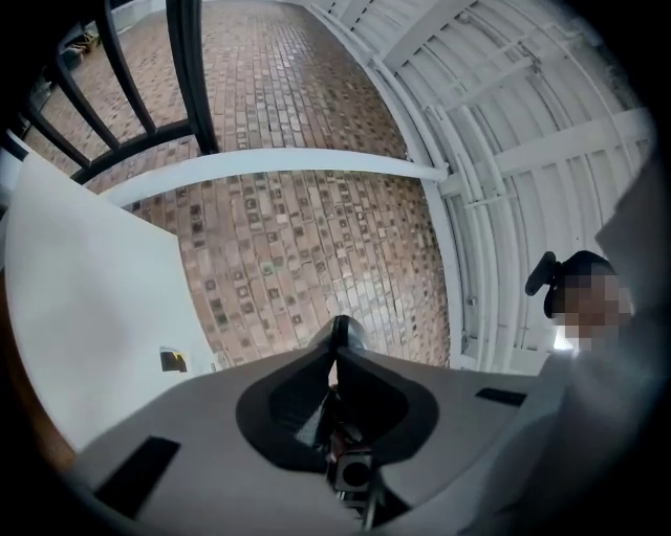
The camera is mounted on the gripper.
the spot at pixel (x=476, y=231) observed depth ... 1.144 metres
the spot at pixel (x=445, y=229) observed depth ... 1.399 metres
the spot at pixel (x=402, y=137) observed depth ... 1.260 metres
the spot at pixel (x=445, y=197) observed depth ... 1.582 metres
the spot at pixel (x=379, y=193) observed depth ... 1.056 metres
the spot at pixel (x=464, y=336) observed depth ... 1.797 metres
